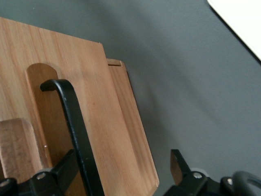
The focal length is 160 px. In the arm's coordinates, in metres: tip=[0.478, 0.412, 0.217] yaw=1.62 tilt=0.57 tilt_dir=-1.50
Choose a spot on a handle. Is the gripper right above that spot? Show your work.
Handle: at (73, 118)
Going straight down, the gripper lands at: (185, 108)
Gap right in the picture: about -0.021 m
Gap up in the picture: about 0.041 m (measured parallel to the ground, though from here the point appears below the landing spot)
Picture right, in the arm's axes = (cos(yaw), sin(yaw)) = (cos(1.62), sin(1.62)) = (-0.049, 0.999)
Picture up, in the arm's axes = (-sin(yaw), cos(yaw)) = (-0.999, -0.049)
Move = gap right * picture right + gap up * picture up = -0.021 * (-0.049, 0.999) + 0.041 * (-0.999, -0.049) = (-0.040, -0.023) m
Goal = tip + move = (0.478, 0.412) + (-0.040, -0.023) = (0.438, 0.389) m
Distance to move = sqrt((-0.040)^2 + (-0.023)^2) = 0.046 m
Lined up (within 0.02 m)? 0.046 >= 0.02, so no
